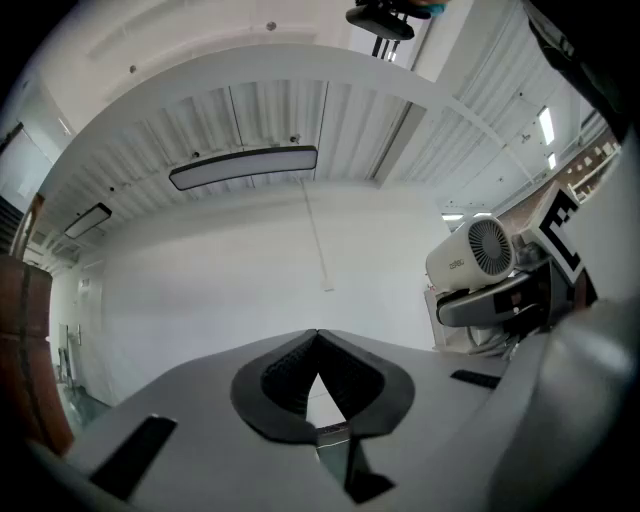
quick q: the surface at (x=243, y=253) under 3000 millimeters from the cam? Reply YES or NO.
YES
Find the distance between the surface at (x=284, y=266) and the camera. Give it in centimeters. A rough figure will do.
It's about 115 centimeters away.
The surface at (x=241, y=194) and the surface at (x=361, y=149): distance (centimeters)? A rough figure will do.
Around 128 centimeters.
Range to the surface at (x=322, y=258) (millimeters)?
Roughly 1214 millimeters.
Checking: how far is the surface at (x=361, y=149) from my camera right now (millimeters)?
About 1293 millimeters.
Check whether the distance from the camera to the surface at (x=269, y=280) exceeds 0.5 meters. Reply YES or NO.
YES
